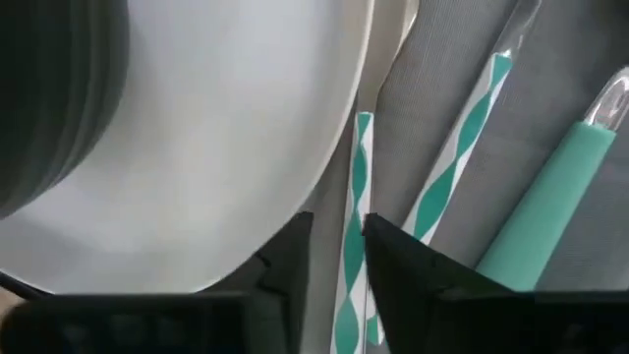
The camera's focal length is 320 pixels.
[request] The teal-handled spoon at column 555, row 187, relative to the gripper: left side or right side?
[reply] right
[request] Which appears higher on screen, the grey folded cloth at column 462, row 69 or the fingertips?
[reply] the grey folded cloth at column 462, row 69
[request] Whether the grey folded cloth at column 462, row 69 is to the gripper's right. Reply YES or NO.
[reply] YES
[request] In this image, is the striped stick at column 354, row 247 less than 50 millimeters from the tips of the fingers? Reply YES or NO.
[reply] YES
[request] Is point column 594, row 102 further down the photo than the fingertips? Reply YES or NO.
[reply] NO
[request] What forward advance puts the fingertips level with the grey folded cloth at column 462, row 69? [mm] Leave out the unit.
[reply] 15
